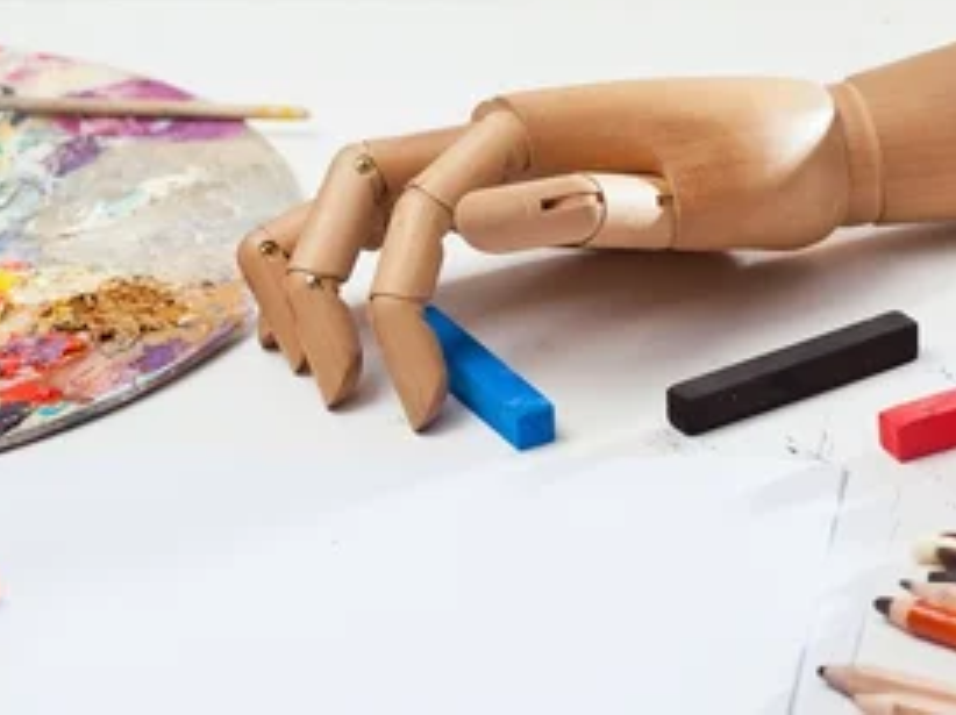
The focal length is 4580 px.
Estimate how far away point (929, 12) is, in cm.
128.8
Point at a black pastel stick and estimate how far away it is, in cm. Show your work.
Location: (793, 374)
Opposite edges: (668, 413), (915, 329)
Size in pixels = sqrt((915 - 668)^2 + (413 - 329)^2) = 261 px
Physical size ≈ 5.9 cm
Distance from the camera = focal length * physical size / size in pixels = 4580 * 5.9 / 261 = 103.5 cm
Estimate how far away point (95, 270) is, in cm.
112.1
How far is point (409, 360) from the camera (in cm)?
103.1
